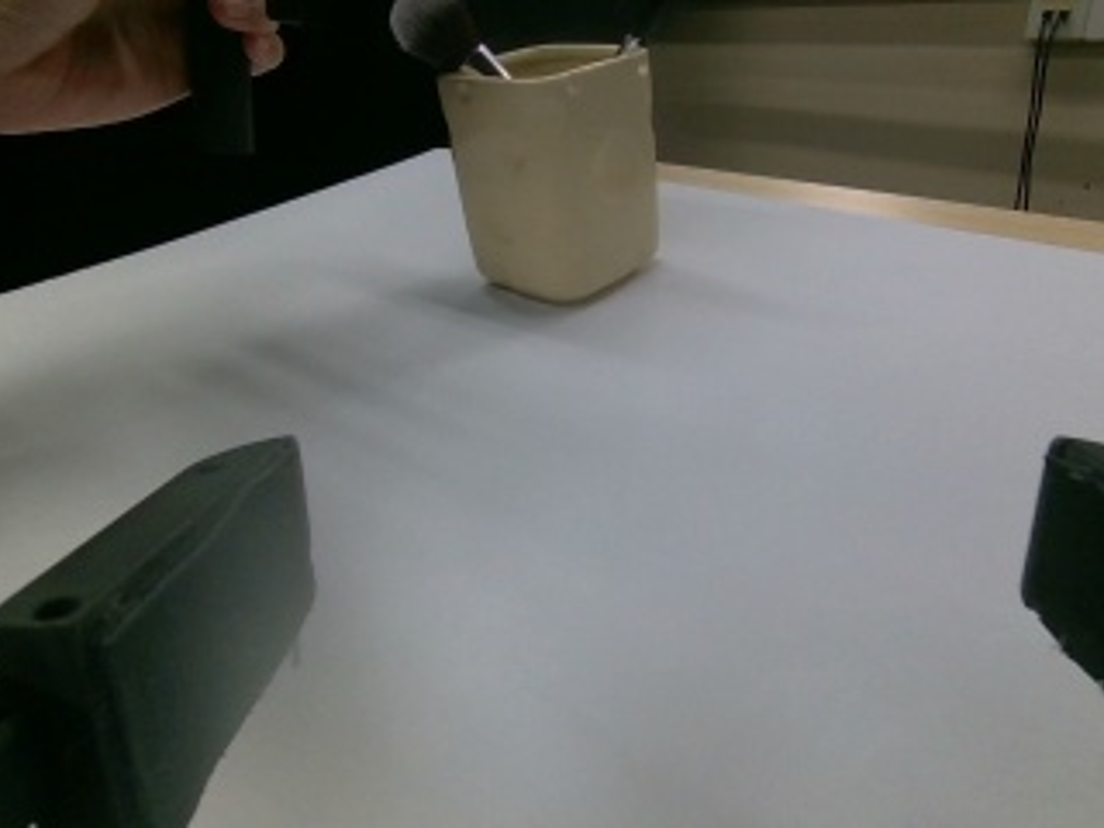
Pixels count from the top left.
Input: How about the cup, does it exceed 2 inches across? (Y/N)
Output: Y
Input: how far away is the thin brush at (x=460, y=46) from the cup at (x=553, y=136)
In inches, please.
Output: Around 2.7 inches.
